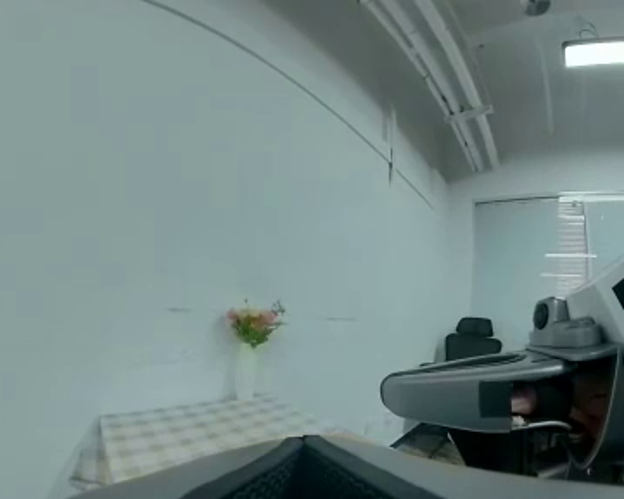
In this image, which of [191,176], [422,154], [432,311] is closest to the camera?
[191,176]

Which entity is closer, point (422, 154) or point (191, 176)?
point (191, 176)

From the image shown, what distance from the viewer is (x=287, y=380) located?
98.0 cm

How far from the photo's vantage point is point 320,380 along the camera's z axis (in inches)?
43.92

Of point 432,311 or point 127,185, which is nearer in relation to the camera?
point 127,185

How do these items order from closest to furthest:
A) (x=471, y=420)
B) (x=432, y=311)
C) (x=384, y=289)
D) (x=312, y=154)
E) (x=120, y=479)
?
(x=471, y=420), (x=120, y=479), (x=312, y=154), (x=384, y=289), (x=432, y=311)

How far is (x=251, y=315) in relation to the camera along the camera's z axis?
79.0 cm

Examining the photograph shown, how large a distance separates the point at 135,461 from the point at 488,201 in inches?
126.48

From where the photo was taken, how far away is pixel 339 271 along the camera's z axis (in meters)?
1.304

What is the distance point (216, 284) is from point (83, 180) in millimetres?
510

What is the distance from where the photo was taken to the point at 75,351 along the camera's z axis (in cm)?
49.3

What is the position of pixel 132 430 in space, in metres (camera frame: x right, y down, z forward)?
(-0.456, 0.436, 0.461)

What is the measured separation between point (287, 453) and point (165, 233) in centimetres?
79.7

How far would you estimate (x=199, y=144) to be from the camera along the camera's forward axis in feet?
2.816

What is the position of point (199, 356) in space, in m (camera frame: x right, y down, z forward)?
(-0.364, 0.336, 0.742)

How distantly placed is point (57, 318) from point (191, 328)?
386 millimetres

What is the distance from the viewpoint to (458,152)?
276.4 centimetres

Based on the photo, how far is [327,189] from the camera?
4.339ft

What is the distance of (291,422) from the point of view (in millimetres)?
636

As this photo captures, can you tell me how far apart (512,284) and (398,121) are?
1.818 meters

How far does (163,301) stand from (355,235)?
1035 millimetres

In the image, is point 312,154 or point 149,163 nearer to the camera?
point 149,163

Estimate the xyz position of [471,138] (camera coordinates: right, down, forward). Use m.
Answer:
(1.472, -1.087, 2.273)
